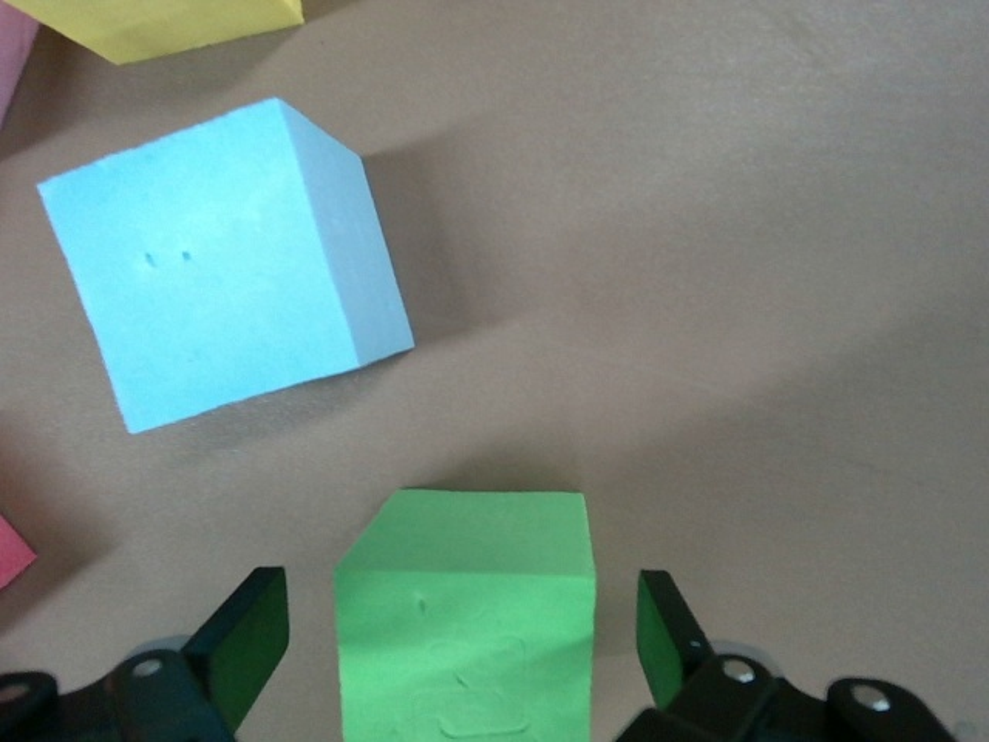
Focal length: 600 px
<question>If a sheet were pulled sideways across the picture so it covered the pink block at (16, 552) before the blue block at (224, 248), which side would it come from, left or right?</question>
<answer>left</answer>
<question>Does the pink block at (16, 552) lie within pixel columns 0 to width / 2?</question>
<answer>yes</answer>
<question>Would a left-to-right scan of this photo reach the yellow block at (125, 31) before the green block at (465, 588)?</question>
<answer>yes</answer>
<question>Which direction, as seen by the camera, would carry the green block at (465, 588) away from the yellow block at (125, 31) rather than toward it: right or left?</question>
<answer>right</answer>
<question>If the blue block at (224, 248) switched sides relative to the gripper, would it end up on the camera's right?</question>
<answer>yes</answer>
<question>Does reaching the blue block at (224, 248) with the camera take a longer move than reaching the pink block at (16, 552)?</question>
<answer>no</answer>
